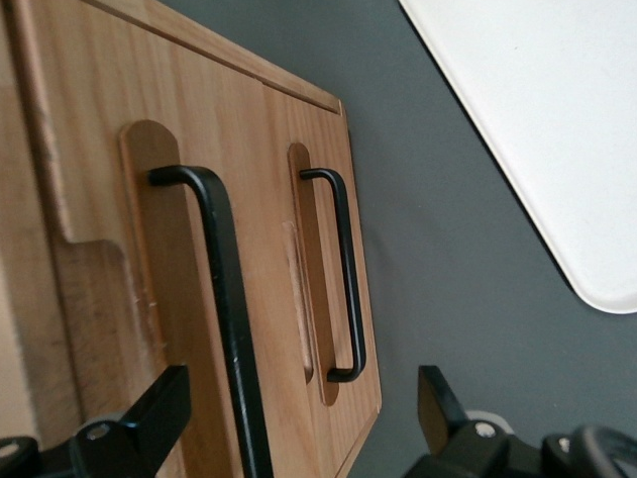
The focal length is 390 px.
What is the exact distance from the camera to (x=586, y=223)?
13.27 inches

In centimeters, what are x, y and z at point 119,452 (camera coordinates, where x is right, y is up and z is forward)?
(-4.6, -5.0, 9.0)

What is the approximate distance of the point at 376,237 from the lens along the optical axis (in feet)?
1.373

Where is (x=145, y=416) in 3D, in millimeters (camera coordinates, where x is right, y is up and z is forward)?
(-49, -50, 110)

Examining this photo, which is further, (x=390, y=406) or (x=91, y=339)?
(x=390, y=406)

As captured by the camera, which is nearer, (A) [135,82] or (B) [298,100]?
(A) [135,82]

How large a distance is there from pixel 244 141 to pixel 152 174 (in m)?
0.086

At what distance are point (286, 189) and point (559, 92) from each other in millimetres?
255

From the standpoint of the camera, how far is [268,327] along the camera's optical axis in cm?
23.9

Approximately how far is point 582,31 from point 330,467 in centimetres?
40.8

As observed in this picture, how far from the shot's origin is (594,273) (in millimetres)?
340

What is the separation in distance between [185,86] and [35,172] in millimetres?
88

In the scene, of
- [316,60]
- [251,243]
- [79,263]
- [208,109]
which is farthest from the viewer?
[316,60]

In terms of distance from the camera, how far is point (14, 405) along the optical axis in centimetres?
12.2

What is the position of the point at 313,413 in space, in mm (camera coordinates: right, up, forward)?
(-4, -127, 281)

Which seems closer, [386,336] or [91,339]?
[91,339]

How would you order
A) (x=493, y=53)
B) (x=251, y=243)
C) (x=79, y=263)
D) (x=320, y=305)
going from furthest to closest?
(x=493, y=53) → (x=320, y=305) → (x=251, y=243) → (x=79, y=263)

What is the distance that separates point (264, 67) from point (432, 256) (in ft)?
0.791

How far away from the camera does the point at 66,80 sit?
13.8 centimetres

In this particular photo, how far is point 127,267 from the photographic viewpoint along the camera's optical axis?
0.153 meters

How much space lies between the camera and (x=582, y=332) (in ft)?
1.149

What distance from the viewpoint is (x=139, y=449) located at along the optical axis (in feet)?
0.347

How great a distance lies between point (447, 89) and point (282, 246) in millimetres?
233
